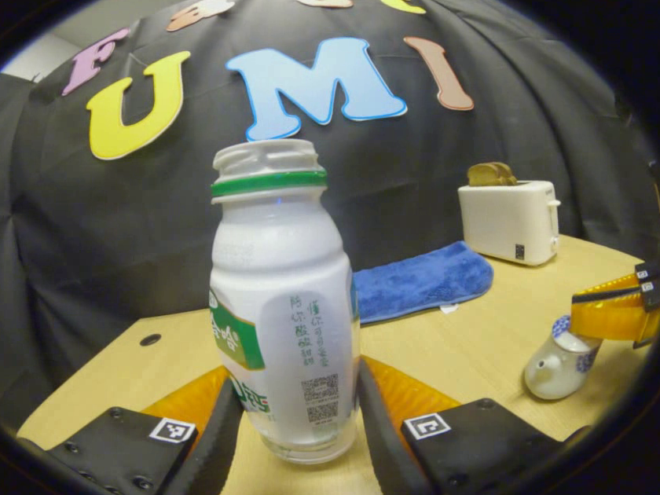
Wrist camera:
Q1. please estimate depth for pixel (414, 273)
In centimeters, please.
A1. About 40.4 centimeters.

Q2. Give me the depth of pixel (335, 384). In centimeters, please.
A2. About 9.1 centimeters.

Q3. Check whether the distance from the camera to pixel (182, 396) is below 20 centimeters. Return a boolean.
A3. True

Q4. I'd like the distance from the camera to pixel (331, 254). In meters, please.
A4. Roughly 0.087 meters from the viewpoint.

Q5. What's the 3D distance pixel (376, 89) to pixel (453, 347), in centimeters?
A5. Approximately 56.0 centimeters.

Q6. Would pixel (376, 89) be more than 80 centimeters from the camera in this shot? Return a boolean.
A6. False

